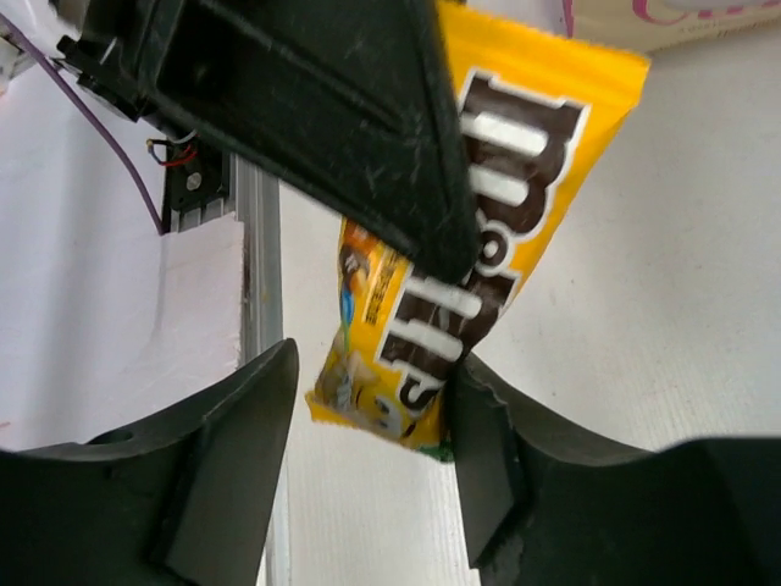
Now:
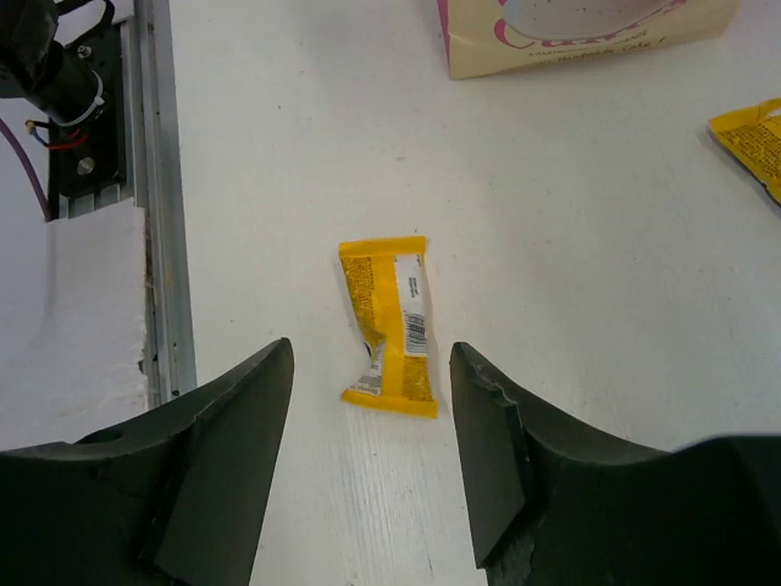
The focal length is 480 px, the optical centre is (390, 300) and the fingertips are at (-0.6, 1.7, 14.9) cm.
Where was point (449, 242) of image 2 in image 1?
[568, 265]
